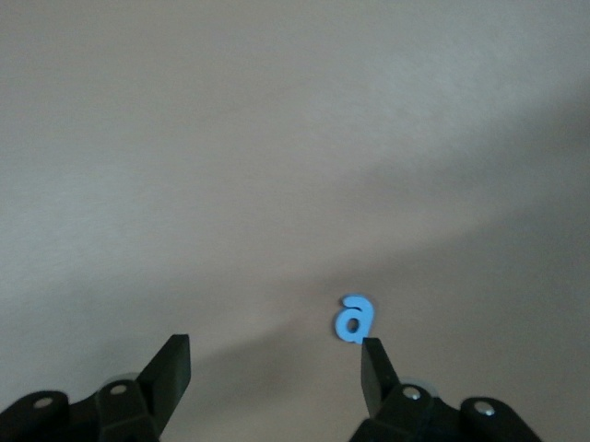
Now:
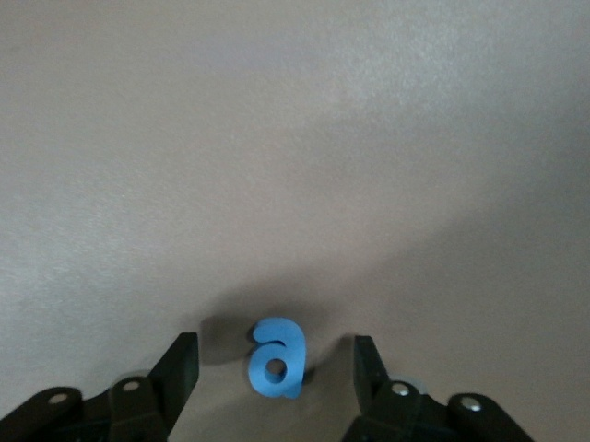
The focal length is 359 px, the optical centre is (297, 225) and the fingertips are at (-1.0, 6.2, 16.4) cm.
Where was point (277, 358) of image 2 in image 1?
[355, 318]
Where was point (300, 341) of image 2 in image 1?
[371, 310]
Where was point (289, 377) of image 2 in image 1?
[361, 330]
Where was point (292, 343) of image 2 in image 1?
[366, 310]
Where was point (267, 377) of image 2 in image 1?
[347, 328]
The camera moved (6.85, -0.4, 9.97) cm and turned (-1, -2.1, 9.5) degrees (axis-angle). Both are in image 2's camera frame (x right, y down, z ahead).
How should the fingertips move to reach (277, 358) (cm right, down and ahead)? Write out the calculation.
Same point in image 1: (355, 318)
Lens distortion: small
With the camera's turn undone = (355, 318) rotated by (1, 2.1, -9.5) degrees = (382, 300)
Shift in x = 382 − 277 = 105 px
Pixels from centre = 382 − 297 = 85 px
Depth = (focal length × move right − pixels from centre × move ahead) ÷ shift = (359 × 6.85 − 85 × 9.97) ÷ 105 = (2459.15 − 847.45) ÷ 105 = 1611.7 ÷ 105 = 15.3 cm
Right of the camera = (x − centre x) × depth ÷ focal length = (277 − 297) × 15.3 ÷ 359 = -0.9 cm
Down from the camera = (y − centre y) × depth ÷ focal length = (358 − 225) × 15.3 ÷ 359 = 5.7 cm
From the fingertips = (right, down, depth) − fingertips = (-0.9, 5.7, 15.3) − (-1.0, 6.2, 16.4) = (0.1, -0.5, -1.1) cm
Between the fingers? yes
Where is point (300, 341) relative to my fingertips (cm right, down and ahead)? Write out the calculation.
Same point in image 1: (371, 310)
Lens distortion: small
With the camera's turn undone = (371, 310) rotated by (1, 2.1, -9.5) degrees = (397, 290)
Shift in x = 397 − 300 = 97 px
Pixels from centre = 397 − 297 = 100 px
Depth = (focal length × move right − pixels from centre × move ahead) ÷ shift = (359 × 6.85 − 100 × 9.97) ÷ 97 = (2459.15 − 997) ÷ 97 = 1462.15 ÷ 97 = 15.1 cm
Right of the camera = (x − centre x) × depth ÷ focal length = (300 − 297) × 15.1 ÷ 359 = 0.1 cm
Down from the camera = (y − centre y) × depth ÷ focal length = (341 − 225) × 15.1 ÷ 359 = 4.9 cm
From the fingertips = (right, down, depth) − fingertips = (0.1, 4.9, 15.1) − (-1.0, 6.2, 16.4) = (1.1, -1.3, -1.3) cm
Between the fingers? maybe
